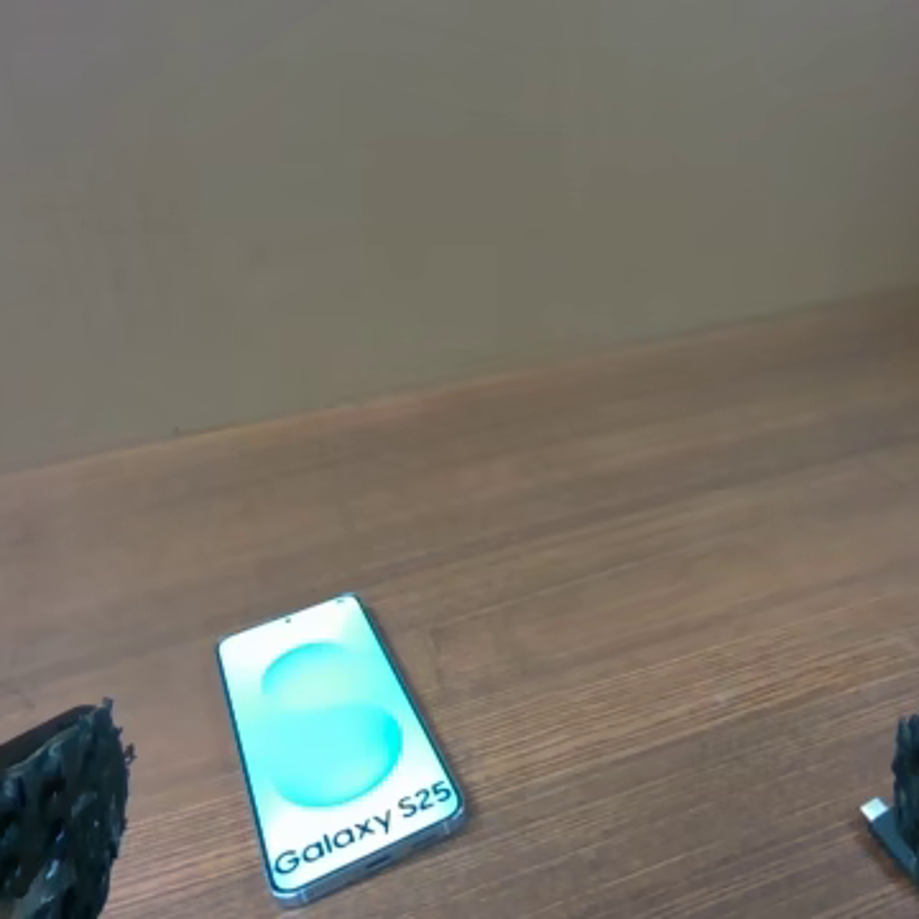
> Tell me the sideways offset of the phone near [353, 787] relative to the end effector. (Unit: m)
0.063 m to the left
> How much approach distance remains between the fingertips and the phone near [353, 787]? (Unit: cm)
14.7 cm
